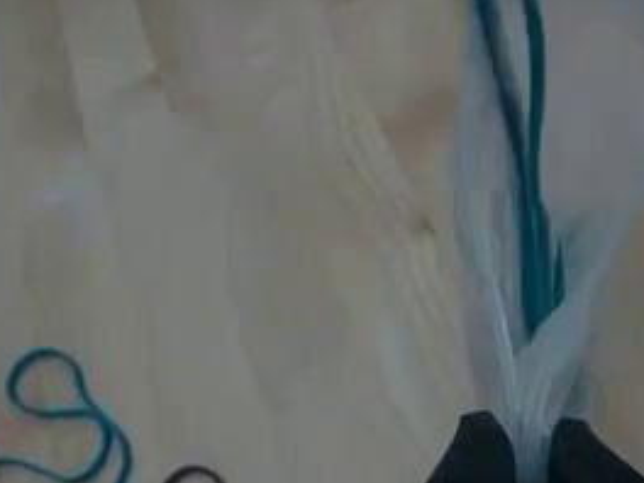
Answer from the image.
Is the surface at 430,86 less than 0.79m from the camera? Format: JSON

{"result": true}

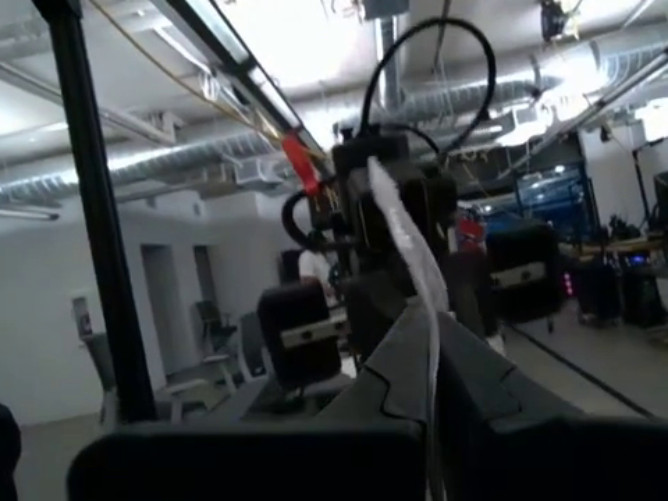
Is the surface at 390,334 less than 0.06m from the camera? Format: JSON

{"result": false}

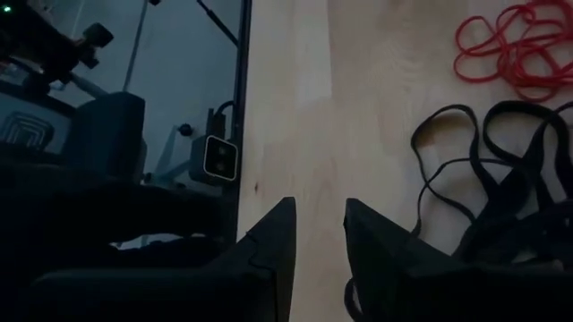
Is the surface at 462,142 less than 0.086m from the camera? Format: JSON

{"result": false}

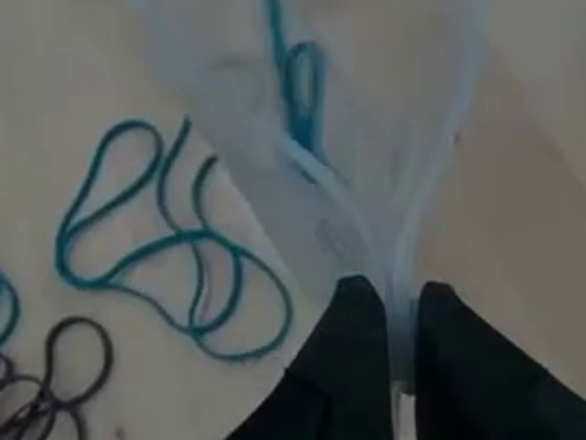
Is the surface at 151,246 less than 0.7m from the camera? Format: JSON

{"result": true}

